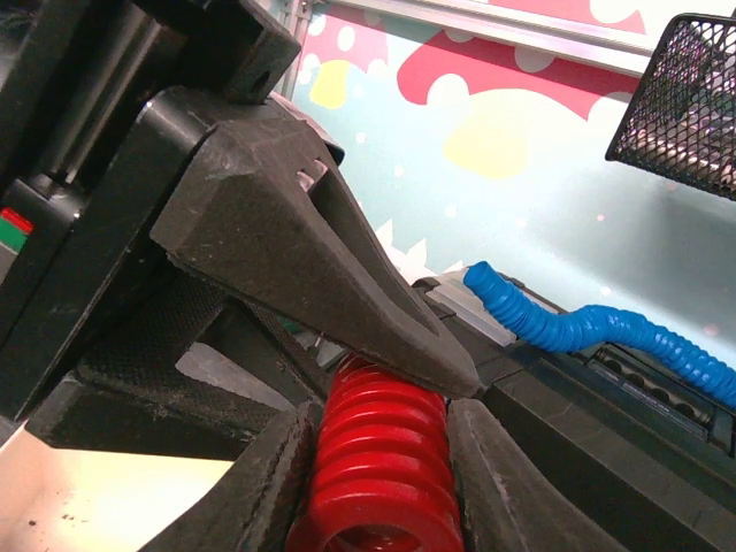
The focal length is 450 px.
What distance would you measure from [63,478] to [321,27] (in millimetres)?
581

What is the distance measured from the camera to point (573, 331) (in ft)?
1.093

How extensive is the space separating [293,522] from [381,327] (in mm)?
34

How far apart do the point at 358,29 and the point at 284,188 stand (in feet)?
1.909

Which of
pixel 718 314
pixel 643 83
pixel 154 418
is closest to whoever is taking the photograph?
pixel 154 418

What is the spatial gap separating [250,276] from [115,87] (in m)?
0.034

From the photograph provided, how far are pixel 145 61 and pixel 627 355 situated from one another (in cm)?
41.8

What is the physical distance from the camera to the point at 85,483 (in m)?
0.320

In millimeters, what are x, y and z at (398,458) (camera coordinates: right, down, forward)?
(5, 29, 71)

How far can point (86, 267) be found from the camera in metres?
0.072

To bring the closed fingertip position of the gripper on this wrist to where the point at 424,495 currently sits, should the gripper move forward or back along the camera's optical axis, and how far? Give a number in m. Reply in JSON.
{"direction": "back", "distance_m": 0.028}

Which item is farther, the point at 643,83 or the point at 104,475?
the point at 104,475

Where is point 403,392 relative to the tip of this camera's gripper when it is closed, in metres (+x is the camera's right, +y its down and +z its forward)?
(0.006, -0.011, -0.012)

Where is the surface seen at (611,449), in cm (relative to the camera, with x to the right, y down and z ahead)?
(15.0, 10.7, 27.0)

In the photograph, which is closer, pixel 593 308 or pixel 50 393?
pixel 50 393

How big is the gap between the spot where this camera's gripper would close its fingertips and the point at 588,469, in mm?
239

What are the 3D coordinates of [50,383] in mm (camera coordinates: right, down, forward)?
(-58, 20, 82)

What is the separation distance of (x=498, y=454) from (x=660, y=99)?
274 mm

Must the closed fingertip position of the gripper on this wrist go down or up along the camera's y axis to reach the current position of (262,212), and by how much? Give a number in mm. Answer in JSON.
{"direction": "up", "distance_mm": 42}

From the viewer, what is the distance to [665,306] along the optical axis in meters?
0.413

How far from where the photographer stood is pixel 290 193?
6.8 cm

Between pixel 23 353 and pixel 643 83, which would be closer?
pixel 23 353

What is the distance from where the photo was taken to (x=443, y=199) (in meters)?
0.549

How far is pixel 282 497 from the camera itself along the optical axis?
0.220 feet

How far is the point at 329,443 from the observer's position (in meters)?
0.077

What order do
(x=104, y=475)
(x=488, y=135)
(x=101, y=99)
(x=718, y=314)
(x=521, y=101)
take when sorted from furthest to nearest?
(x=488, y=135) → (x=521, y=101) → (x=718, y=314) → (x=104, y=475) → (x=101, y=99)

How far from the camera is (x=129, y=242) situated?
6.9 centimetres
